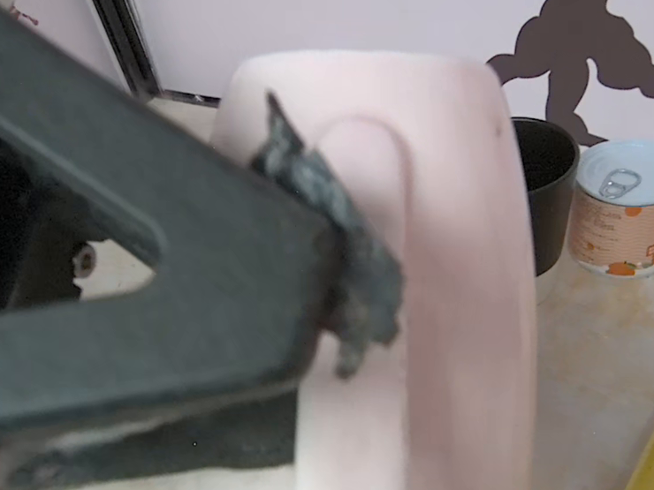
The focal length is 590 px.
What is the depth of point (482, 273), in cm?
9.9
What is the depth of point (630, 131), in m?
0.532
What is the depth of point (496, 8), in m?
0.543
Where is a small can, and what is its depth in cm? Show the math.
Location: (627, 207)
Endpoints: (610, 275), (642, 140)
Span in pixels = sqrt((642 - 610)**2 + (275 - 140)**2) = 139 px
True span ~ 9.3 cm
Depth = focal length * true span / span in pixels = 590 * 9.3 / 139 = 39.5 cm
